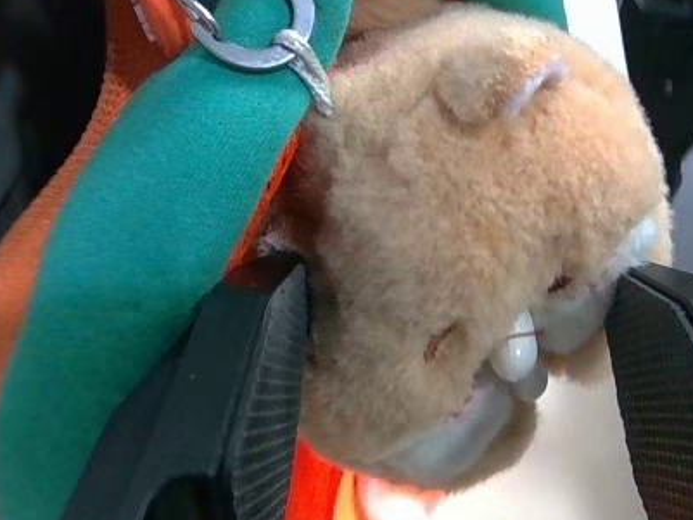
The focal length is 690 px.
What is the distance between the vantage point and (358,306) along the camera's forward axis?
0.10 meters

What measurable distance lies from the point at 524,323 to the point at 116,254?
0.182 feet

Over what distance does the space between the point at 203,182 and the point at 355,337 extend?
0.103 ft

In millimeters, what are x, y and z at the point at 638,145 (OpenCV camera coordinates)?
(42, -17, 95)

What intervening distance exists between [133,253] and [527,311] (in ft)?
0.18

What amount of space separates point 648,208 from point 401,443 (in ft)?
0.17

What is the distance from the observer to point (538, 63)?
0.09 metres

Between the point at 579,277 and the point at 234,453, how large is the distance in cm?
5.6

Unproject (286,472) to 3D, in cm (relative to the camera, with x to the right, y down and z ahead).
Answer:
(-0.7, 2.6, 8.6)

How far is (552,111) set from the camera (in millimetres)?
91

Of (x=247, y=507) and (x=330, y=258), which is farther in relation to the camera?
(x=330, y=258)

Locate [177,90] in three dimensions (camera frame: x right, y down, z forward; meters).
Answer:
(-0.020, -0.021, 0.084)

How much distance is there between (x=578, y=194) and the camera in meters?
0.09

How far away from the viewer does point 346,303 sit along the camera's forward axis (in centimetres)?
9.7

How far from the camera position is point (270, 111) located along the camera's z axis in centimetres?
8.5

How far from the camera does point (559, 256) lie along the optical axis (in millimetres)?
94

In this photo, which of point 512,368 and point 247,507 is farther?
point 512,368

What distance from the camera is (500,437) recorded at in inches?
4.24

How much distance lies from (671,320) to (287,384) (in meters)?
0.05

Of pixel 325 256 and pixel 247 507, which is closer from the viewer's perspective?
pixel 247 507

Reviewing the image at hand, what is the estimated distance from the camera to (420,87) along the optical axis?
9.2 cm
